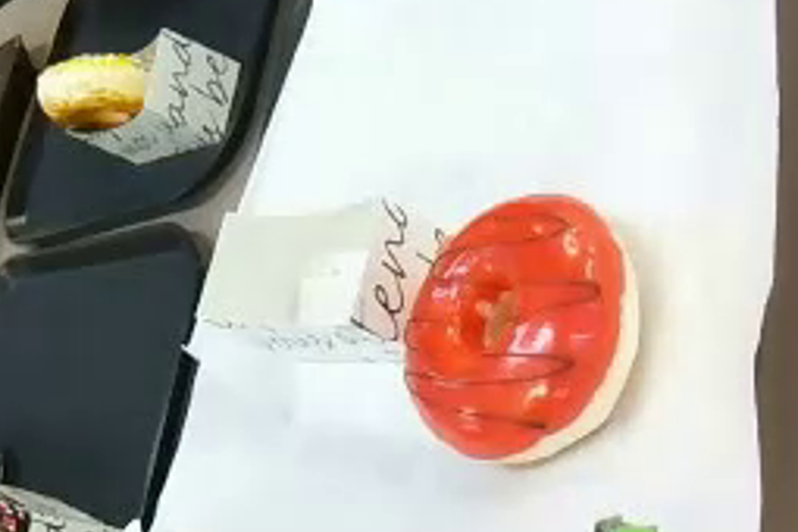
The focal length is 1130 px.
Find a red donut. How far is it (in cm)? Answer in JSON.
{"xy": [527, 314], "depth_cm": 36.2}
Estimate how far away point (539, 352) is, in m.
0.354
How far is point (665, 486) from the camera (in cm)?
31.3
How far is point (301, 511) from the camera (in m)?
0.443
